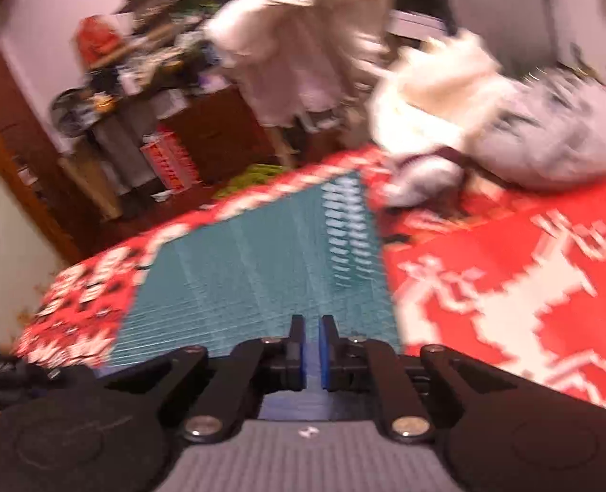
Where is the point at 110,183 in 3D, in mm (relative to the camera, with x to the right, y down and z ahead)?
(-1506, -484, 2438)

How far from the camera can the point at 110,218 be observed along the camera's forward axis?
243.5cm

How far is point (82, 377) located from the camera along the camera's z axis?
8.72 inches

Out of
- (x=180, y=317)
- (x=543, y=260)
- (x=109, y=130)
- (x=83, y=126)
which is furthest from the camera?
(x=109, y=130)

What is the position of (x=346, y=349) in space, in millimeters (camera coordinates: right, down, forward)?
(13, 30, 99)

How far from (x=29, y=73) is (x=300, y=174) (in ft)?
9.21

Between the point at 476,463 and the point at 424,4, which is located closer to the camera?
the point at 476,463

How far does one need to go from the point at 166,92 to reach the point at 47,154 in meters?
1.23

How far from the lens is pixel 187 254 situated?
16.65 inches

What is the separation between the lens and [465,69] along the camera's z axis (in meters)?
0.26

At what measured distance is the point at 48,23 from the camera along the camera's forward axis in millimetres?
1619

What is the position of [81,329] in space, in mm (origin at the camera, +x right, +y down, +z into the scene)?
(-301, 115, 402)

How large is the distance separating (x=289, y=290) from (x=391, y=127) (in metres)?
0.18

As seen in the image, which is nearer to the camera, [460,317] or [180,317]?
[460,317]

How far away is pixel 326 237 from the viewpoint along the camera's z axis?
33.1 cm

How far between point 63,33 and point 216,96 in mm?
1391

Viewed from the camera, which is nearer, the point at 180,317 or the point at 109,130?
the point at 180,317

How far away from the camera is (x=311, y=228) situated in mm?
351

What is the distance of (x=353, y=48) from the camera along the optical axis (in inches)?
35.27

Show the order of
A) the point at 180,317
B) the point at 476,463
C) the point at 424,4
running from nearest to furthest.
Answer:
the point at 476,463, the point at 180,317, the point at 424,4

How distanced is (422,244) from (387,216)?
0.181ft

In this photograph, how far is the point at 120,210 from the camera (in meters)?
2.45

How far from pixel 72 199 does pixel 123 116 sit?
742mm
